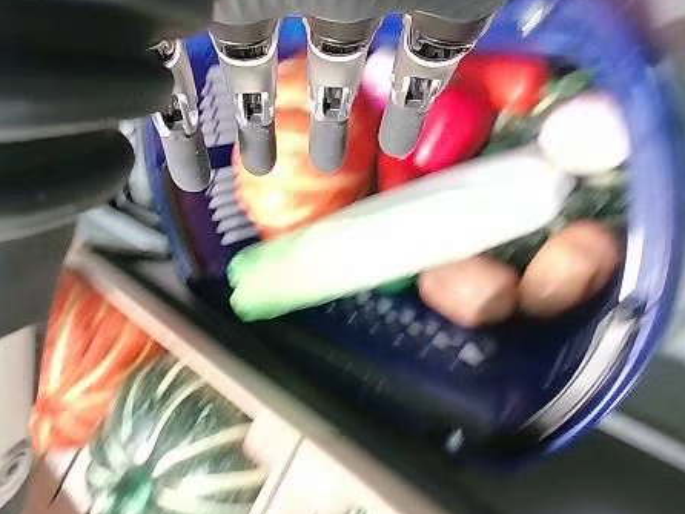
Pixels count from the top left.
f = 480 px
1. How much distance separates the camera from the spot at x=82, y=89? [metres]
About 0.050 meters.
2. Camera distance of the spot at x=549, y=269? [metres]
About 0.463 meters.
3. How far into the scene is the spot at x=14, y=120, counting from the camera? [metres]
About 0.044 meters.
4. Distance of the spot at x=140, y=502 from the lens? [metres]
About 0.406 meters.
5. i need the depth for the spot at x=466, y=186
[metres]
About 0.464 meters.
